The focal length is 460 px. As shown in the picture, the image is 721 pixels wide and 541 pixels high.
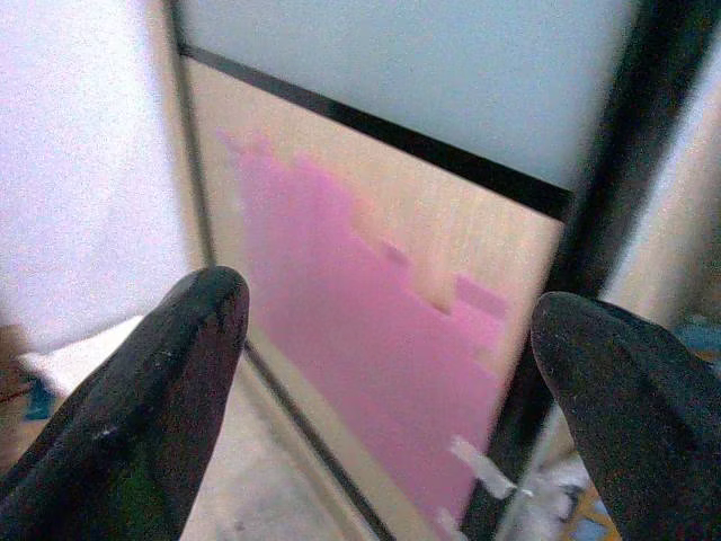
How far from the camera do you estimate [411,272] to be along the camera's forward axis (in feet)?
1.356

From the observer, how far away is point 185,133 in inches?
32.74

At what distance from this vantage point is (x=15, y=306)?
874 mm

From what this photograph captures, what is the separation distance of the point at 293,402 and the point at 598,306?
0.758 metres

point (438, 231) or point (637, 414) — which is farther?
point (438, 231)

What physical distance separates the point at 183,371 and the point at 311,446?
0.757m

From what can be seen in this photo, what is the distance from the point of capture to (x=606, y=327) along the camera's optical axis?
0.248 feet

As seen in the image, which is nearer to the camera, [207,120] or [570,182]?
[570,182]

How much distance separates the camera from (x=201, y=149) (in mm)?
792

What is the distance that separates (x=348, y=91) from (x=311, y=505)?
682 millimetres

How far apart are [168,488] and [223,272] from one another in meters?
0.041

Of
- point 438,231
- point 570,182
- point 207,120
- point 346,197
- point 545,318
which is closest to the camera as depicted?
point 545,318

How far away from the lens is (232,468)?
0.836 meters

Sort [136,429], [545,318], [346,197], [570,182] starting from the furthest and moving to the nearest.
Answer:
[346,197] > [570,182] > [545,318] > [136,429]

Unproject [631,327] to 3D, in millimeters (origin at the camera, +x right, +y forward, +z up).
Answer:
(44, 76, -10)

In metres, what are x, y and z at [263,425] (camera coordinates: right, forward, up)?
(-0.199, 0.899, -0.306)

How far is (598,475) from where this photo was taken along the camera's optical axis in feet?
0.259

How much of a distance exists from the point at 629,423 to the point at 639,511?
0.042ft

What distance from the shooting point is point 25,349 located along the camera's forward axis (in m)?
0.926

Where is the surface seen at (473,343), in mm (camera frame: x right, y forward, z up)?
(89, 373, -60)

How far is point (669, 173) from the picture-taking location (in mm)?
237

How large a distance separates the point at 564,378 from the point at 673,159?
0.661ft

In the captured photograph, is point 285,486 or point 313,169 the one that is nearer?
point 313,169
